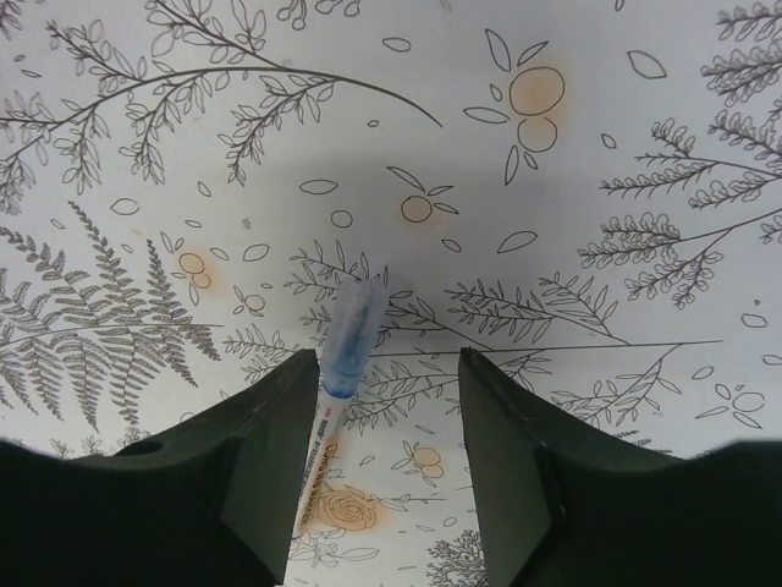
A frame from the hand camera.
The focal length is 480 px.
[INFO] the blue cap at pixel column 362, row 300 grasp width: 1.6 cm.
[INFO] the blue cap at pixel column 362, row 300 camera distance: 14.9 cm.
